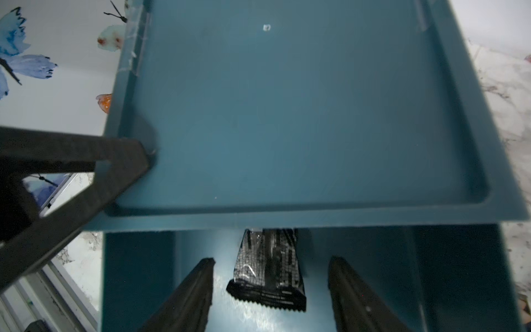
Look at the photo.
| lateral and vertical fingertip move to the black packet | 0 cm to the left, then 3 cm down |
